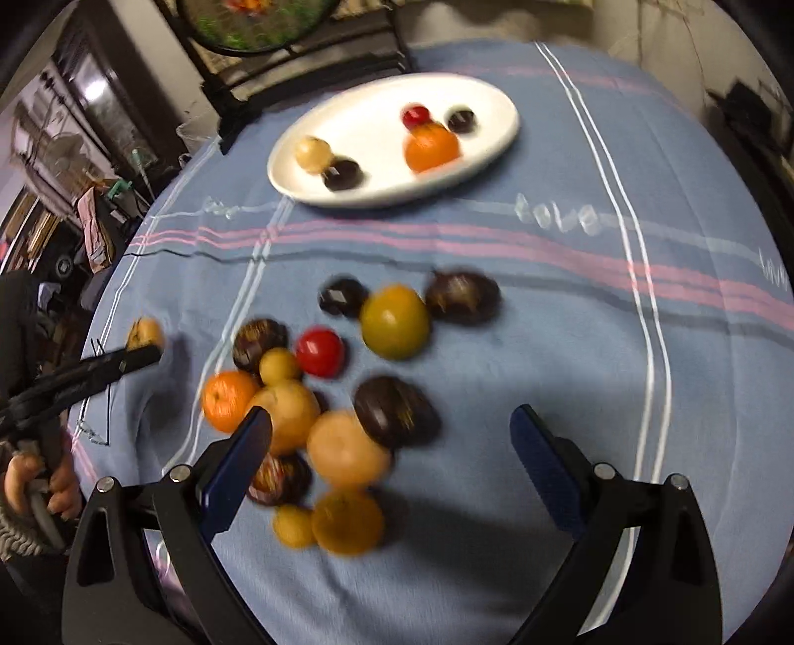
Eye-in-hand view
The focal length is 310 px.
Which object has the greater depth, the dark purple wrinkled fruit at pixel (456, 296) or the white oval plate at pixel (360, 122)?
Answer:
My answer is the white oval plate.
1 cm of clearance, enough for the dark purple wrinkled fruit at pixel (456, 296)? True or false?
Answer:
False
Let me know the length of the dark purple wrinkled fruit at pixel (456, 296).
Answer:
Best guess, 4.2 cm.
